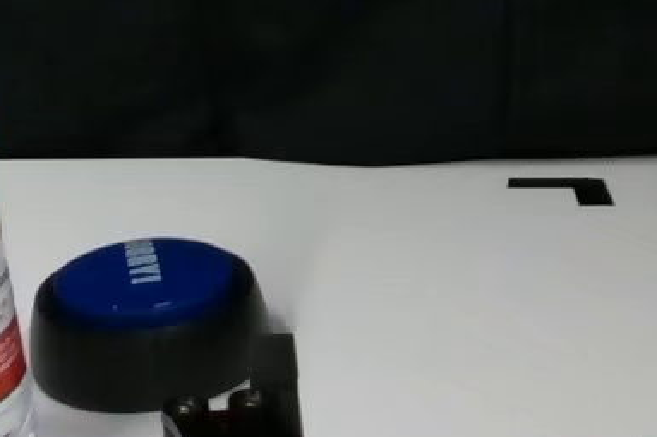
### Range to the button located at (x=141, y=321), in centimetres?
About 34.2 cm from the camera.

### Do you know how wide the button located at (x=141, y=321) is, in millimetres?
Something like 81 mm.

